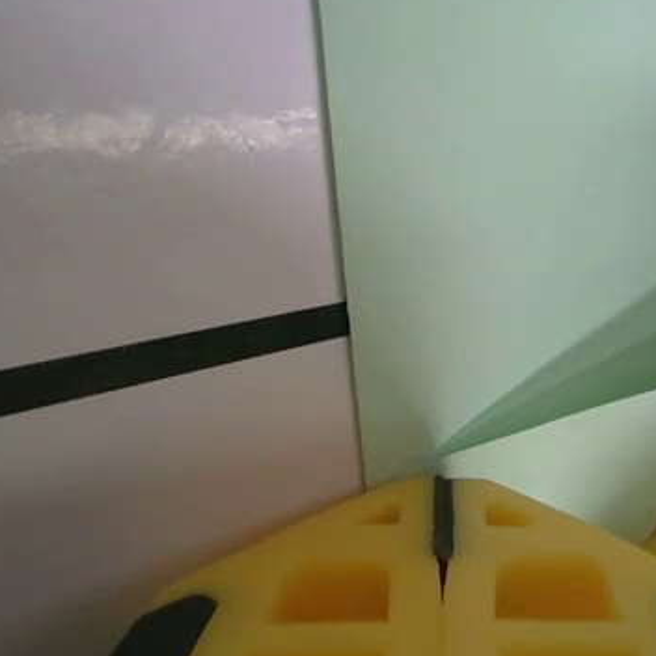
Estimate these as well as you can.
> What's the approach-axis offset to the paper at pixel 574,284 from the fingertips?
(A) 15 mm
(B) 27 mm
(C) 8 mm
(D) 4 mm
B
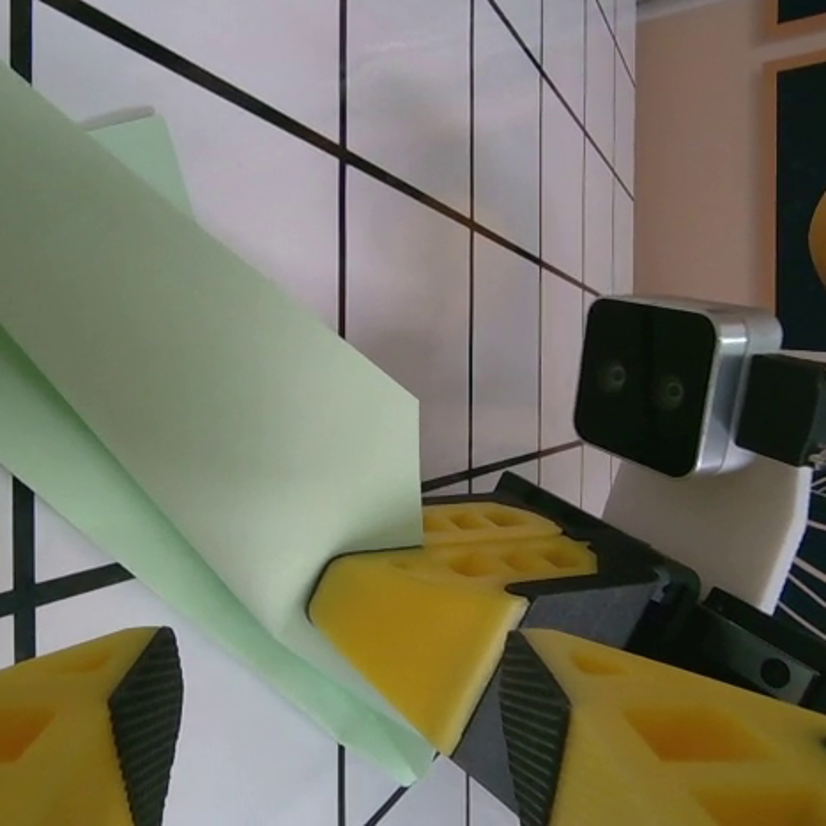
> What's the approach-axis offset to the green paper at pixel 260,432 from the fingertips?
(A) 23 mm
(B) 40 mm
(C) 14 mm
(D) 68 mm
B
